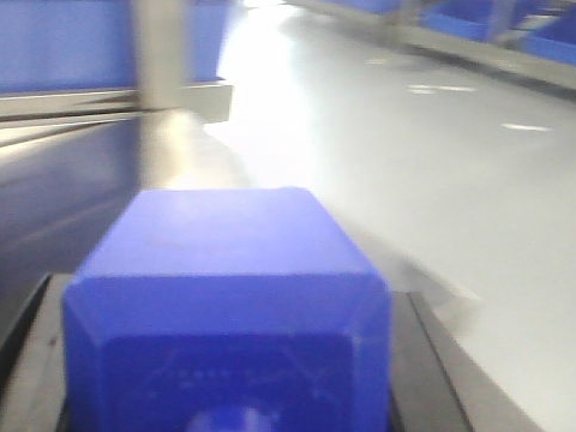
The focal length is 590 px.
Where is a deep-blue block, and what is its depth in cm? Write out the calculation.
Position in the image: (227, 315)
Endpoints: (66, 349), (388, 349)
Apparent span = 388 − 66 = 322 px
Physical span ≈ 4.1 cm
Distance = focal length × physical span ÷ apparent span = 590 × 4.1 ÷ 322 = 7.5 cm
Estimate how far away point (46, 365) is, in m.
0.089
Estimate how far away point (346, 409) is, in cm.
7.3
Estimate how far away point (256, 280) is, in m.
0.078
